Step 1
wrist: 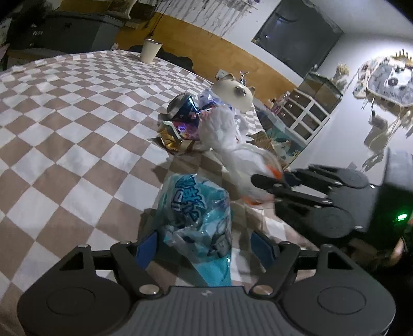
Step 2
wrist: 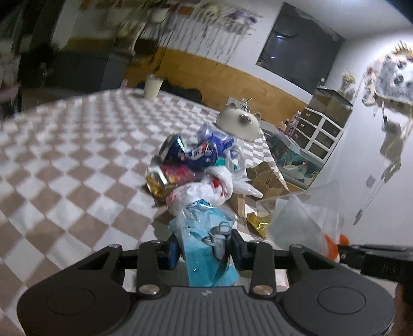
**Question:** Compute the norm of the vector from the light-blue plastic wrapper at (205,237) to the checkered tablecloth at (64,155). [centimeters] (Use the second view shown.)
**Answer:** 30.2 cm

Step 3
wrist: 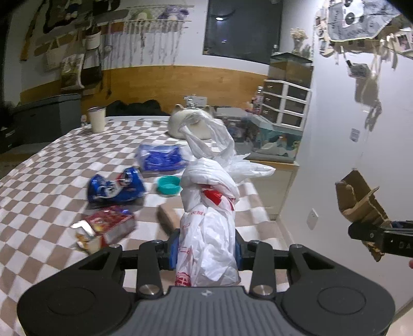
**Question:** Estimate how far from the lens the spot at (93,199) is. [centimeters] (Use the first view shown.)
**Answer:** 15.7 cm

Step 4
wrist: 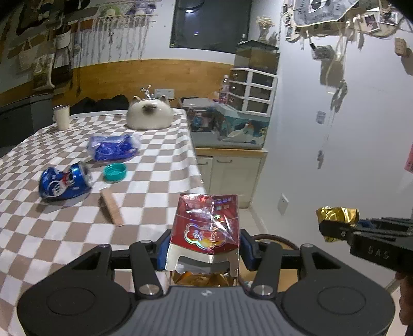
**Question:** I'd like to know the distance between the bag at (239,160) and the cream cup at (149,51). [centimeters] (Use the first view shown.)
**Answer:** 72.8 cm

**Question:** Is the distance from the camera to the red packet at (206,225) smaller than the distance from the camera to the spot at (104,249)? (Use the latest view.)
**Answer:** no

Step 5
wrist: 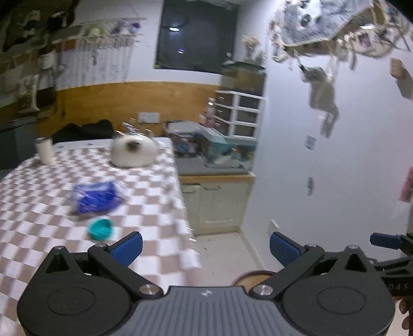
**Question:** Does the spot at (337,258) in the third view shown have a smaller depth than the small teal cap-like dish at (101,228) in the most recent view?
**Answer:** no

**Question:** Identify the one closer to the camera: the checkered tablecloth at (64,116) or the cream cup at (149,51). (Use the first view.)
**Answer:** the checkered tablecloth

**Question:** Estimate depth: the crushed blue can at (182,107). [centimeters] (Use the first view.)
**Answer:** 31.1 cm

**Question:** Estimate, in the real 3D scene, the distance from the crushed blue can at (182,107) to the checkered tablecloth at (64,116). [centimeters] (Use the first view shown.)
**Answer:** 19.5 cm

